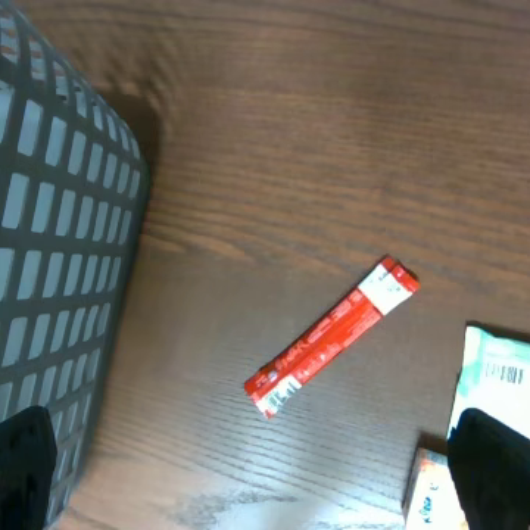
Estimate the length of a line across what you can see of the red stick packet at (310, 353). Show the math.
Actual size ≈ 15.8 cm
Opposite edges: (255, 402), (405, 270)
Size in pixels = √((405 − 255)² + (402 − 270)²) = 200 px
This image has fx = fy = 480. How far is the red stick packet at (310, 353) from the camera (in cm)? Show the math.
Depth = focal length × actual size / size in pixels = 480 × 15.8 / 200 = 37.9 cm
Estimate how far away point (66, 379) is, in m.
0.324
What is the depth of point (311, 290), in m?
0.384
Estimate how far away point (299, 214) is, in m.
0.389
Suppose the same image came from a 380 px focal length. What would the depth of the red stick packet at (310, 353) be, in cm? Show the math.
Depth = focal length × actual size / size in pixels = 380 × 15.8 / 200 = 30.0 cm
